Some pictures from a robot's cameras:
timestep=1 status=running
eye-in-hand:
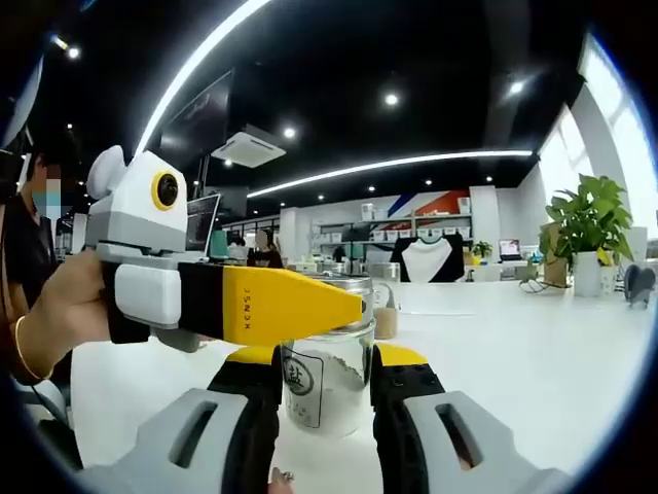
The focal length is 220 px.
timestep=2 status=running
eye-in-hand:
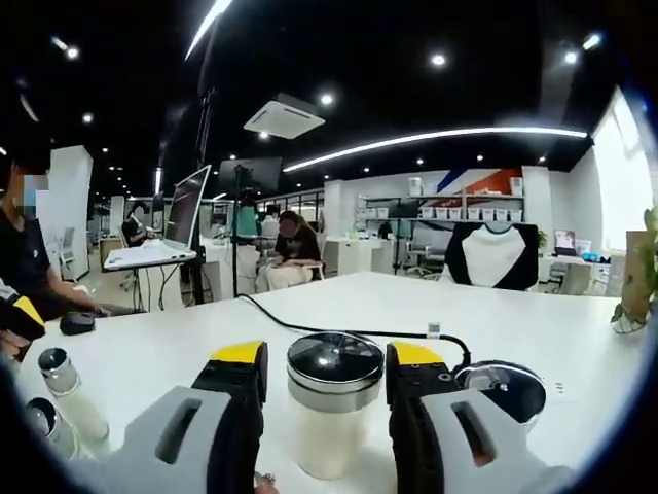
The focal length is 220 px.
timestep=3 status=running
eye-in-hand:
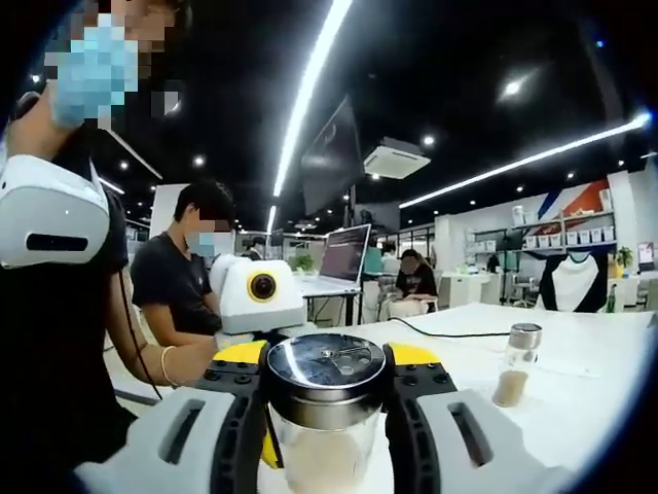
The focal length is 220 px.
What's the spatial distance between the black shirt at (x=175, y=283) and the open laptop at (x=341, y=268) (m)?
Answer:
0.65 m
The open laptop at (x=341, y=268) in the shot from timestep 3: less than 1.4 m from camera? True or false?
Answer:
True
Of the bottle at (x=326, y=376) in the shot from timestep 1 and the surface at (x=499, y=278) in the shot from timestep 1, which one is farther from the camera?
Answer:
The surface at (x=499, y=278) in the shot from timestep 1
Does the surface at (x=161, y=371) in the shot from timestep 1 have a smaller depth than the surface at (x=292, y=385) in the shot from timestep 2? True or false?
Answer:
False
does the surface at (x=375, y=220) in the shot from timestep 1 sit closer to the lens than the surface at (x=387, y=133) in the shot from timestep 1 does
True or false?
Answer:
False
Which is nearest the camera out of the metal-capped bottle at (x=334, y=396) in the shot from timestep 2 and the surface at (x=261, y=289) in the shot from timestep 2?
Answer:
The metal-capped bottle at (x=334, y=396) in the shot from timestep 2
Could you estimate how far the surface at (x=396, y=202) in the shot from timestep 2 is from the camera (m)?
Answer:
3.66 m
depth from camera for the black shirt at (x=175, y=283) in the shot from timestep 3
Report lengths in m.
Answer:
0.56 m
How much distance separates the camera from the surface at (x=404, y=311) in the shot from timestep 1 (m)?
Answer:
0.49 m
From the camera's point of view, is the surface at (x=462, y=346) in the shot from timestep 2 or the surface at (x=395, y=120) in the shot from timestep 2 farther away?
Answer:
The surface at (x=395, y=120) in the shot from timestep 2
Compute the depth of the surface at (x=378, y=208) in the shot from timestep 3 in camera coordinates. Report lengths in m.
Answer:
2.20 m
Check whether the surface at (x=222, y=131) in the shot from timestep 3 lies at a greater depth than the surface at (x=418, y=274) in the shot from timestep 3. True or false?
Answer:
True
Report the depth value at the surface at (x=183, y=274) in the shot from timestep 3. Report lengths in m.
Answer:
0.61 m
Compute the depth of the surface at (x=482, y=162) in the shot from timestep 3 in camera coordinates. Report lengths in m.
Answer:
3.13 m
